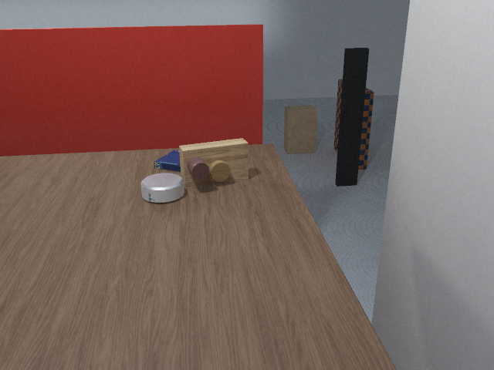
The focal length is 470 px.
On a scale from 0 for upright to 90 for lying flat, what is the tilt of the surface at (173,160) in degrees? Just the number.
88
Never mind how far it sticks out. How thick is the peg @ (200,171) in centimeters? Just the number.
3.6
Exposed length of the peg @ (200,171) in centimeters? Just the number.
4.2
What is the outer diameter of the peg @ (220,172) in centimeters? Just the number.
4.3
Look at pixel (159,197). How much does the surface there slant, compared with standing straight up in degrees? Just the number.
0
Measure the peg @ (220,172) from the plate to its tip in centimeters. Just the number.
1.5
